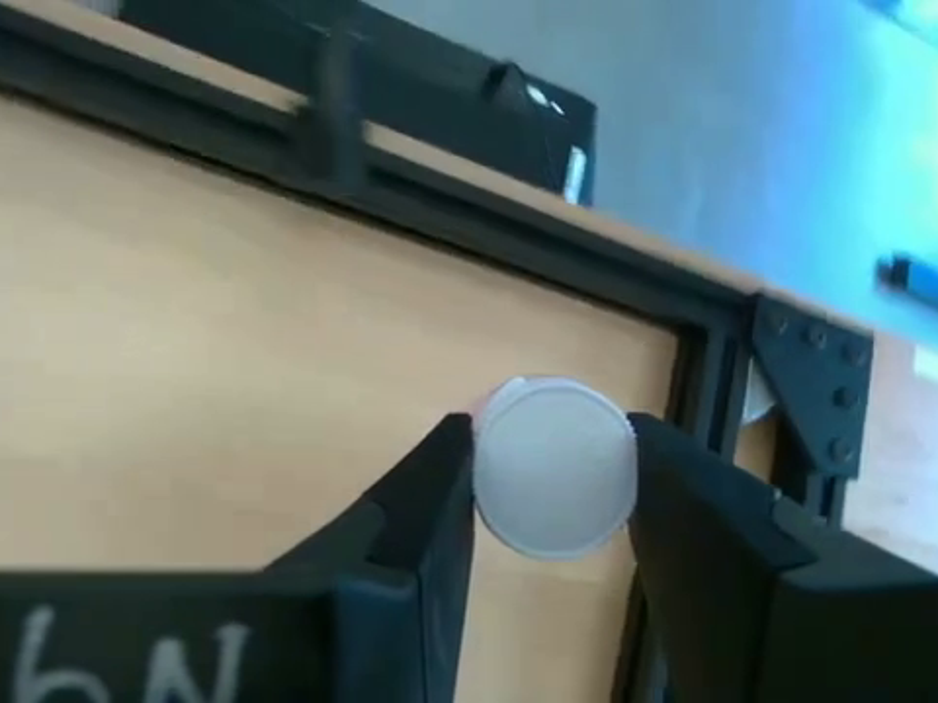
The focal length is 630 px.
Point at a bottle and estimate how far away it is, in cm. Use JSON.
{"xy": [552, 469], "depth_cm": 9.2}
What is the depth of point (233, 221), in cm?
20.8
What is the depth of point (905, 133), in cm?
137.6
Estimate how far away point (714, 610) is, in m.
0.07
